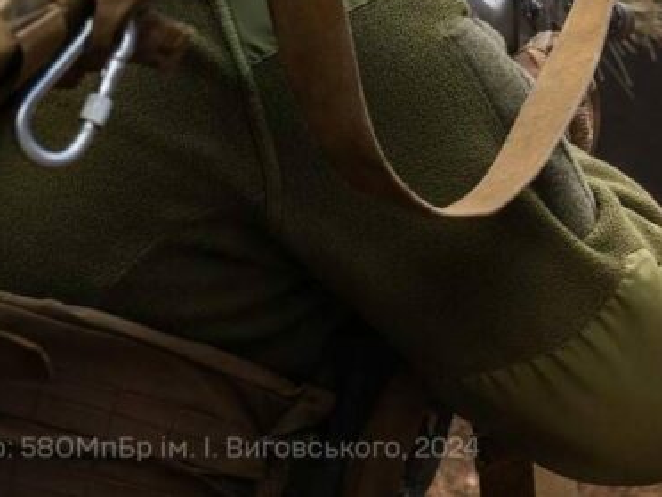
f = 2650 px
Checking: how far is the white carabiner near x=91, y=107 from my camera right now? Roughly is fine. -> 4 feet
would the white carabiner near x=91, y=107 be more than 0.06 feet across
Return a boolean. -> true
